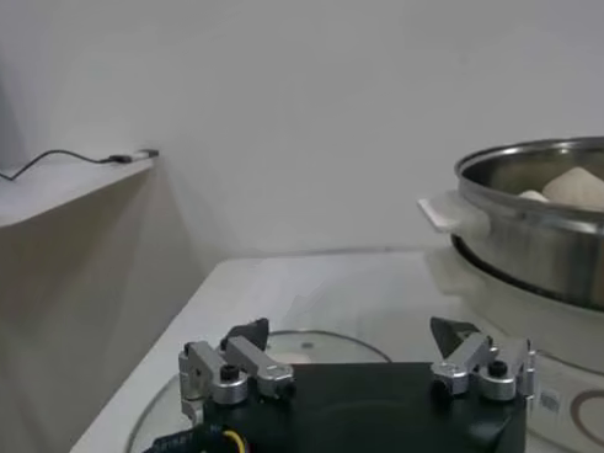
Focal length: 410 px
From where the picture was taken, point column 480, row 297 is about 35 centimeters away.
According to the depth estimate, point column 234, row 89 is 70 centimeters from the camera.
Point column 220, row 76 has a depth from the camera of 70 centimeters.
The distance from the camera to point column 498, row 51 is 62 centimeters.
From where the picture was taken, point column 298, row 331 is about 54 centimeters away.
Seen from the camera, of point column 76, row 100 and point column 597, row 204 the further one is point column 76, row 100.
